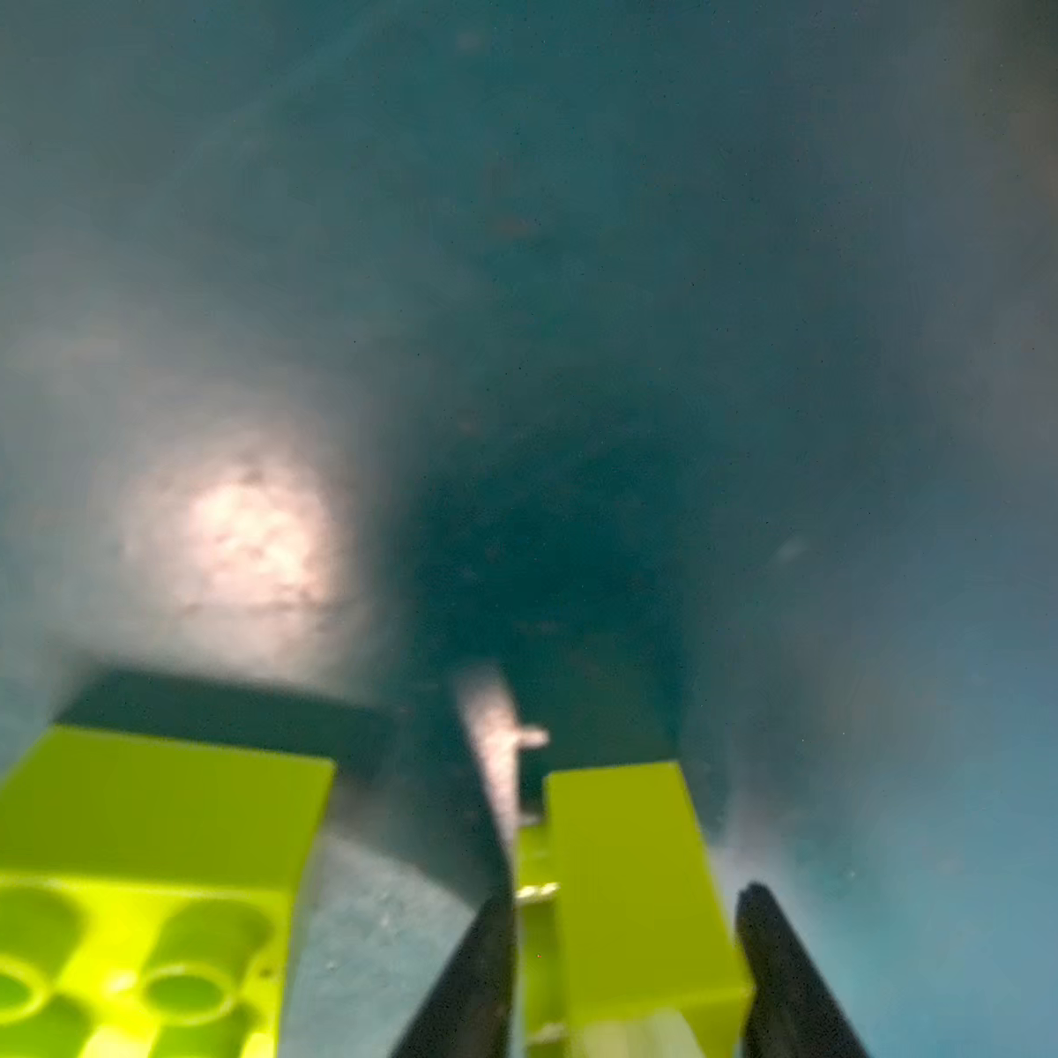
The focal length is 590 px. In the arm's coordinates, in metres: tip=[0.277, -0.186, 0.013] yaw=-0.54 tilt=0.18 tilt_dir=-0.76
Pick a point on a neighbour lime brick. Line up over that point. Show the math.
Neighbour lime brick: at (117, 871)
Spot straight below the gripper: (604, 872)
Error right in the picture ~ -0.051 m
Error up in the picture ~ 0.038 m
Picture right, in the arm's axes = (cos(yaw), sin(yaw)) = (cos(-0.54), sin(-0.54)) = (0.858, -0.514)
Picture up, in the arm's axes = (-sin(yaw), cos(yaw)) = (0.514, 0.858)
Move = error right * picture right + error up * picture up = -0.051 * (0.858, -0.514) + 0.038 * (0.514, 0.858) = (-0.024, 0.059) m
New position = tip + move = (0.277, -0.186) + (-0.024, 0.059) = (0.253, -0.127) m
Distance to move = sqrt((-0.024)**2 + 0.059**2) = 0.064 m
Lined up before the move (within 0.02 m)? 0.064 >= 0.02, so no
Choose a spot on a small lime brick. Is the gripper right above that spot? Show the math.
Small lime brick: at (631, 880)
Spot straight below the gripper: (604, 872)
Error right in the picture ~ 0.001 m
Error up in the picture ~ 0.024 m
Picture right, in the arm's axes = (cos(yaw), sin(yaw)) = (cos(-0.54), sin(-0.54)) = (0.858, -0.514)
Picture up, in the arm's axes = (-sin(yaw), cos(yaw)) = (0.514, 0.858)
Move = error right * picture right + error up * picture up = 0.001 * (0.858, -0.514) + 0.024 * (0.514, 0.858) = (0.013, 0.020) m
New position = tip + move = (0.277, -0.186) + (0.013, 0.020) = (0.290, -0.166) m
Distance to move = sqrt(0.013**2 + 0.020**2) = 0.024 m
Lined up (within 0.02 m)? 0.024 >= 0.02, so no
